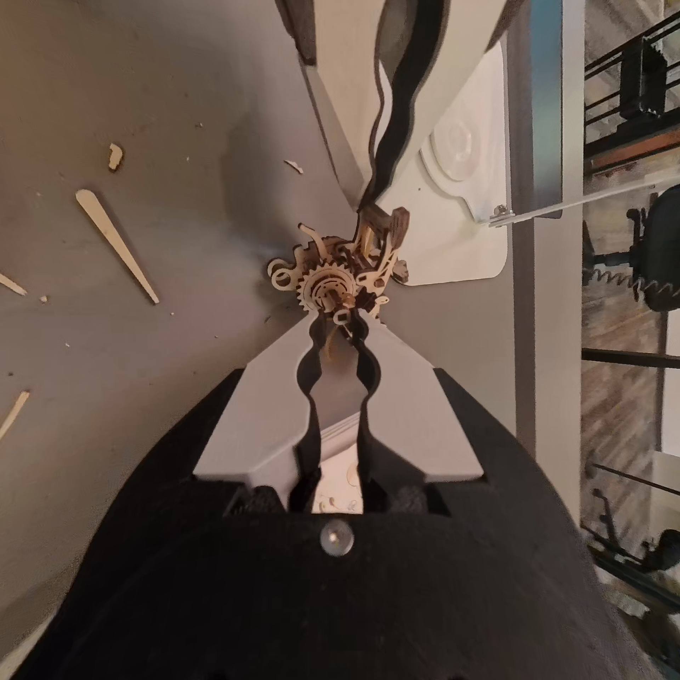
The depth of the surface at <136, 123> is 13 cm.
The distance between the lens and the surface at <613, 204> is 224 cm.
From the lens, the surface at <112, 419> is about 14 cm away.
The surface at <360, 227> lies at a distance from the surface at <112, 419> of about 15 cm.
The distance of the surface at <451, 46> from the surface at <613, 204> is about 317 cm.
